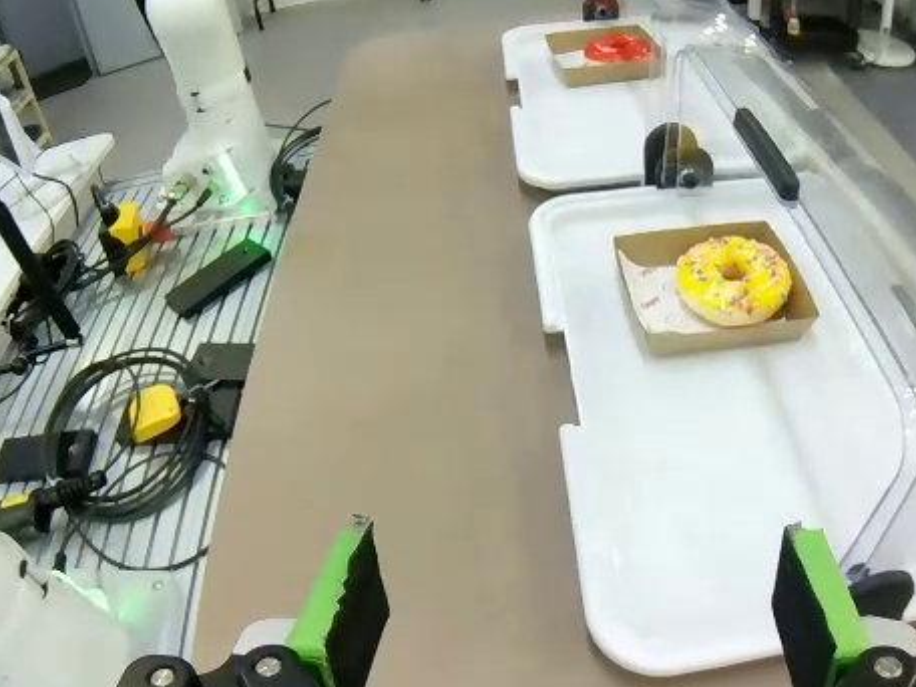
between the cardboard box at pixel x=651, y=250 and the donut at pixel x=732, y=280, the smaller one irl is the donut.
Answer: to be horizontally centred in the photo, the cardboard box at pixel x=651, y=250 moves left.
For it to be horizontally centred in the picture, the donut would have to travel to the left.
